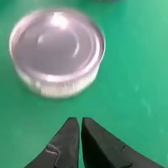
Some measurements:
The silvery can at column 58, row 49 has a width of 8 cm.
The image puts the silvery can at column 58, row 49 at a depth of 18 cm.
